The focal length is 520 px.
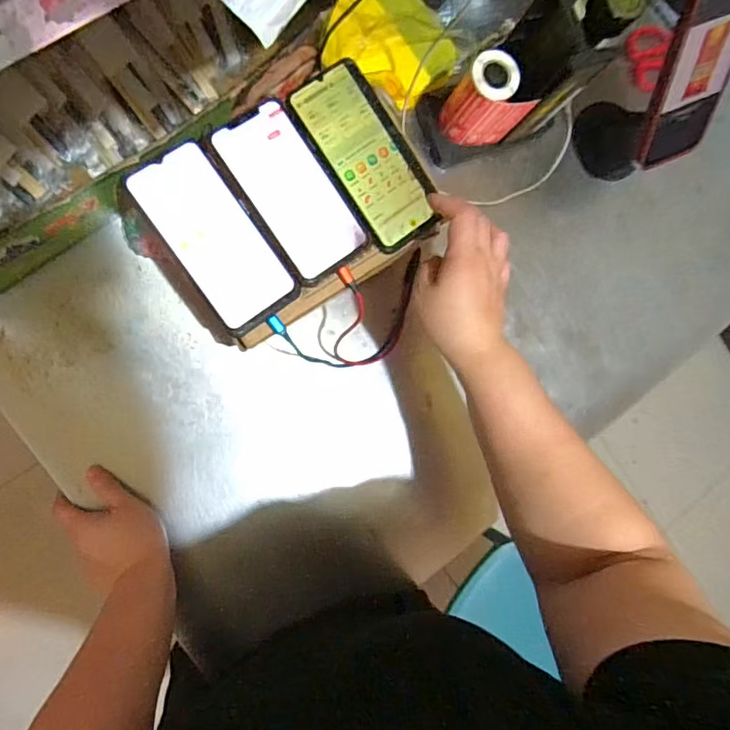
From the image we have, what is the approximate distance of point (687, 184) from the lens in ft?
2.238

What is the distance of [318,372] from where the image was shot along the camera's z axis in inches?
21.36

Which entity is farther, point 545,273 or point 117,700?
point 545,273

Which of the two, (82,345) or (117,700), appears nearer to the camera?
(117,700)

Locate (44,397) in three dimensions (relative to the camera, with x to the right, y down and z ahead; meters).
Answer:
(-0.314, 0.031, 0.477)

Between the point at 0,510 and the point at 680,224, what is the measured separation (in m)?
1.418

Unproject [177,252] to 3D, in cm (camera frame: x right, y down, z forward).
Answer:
(-15.8, -9.4, 42.3)

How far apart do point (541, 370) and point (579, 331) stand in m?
0.072

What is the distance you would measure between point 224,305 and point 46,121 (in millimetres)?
237

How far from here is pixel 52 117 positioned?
0.451 metres

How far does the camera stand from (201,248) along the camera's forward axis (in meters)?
0.431

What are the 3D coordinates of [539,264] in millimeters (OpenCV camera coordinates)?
(197, -115, 620)

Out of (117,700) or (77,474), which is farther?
(77,474)

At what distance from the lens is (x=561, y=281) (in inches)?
24.76

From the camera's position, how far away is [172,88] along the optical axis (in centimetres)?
50.2

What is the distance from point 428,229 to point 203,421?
290 millimetres

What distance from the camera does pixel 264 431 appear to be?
53.2cm

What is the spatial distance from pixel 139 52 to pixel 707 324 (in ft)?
2.330

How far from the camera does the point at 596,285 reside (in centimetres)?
64.1

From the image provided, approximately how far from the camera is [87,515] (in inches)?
18.32

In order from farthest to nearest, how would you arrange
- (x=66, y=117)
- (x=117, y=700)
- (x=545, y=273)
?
(x=545, y=273), (x=66, y=117), (x=117, y=700)

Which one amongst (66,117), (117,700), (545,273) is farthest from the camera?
(545,273)

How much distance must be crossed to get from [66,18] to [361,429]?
41.5 cm
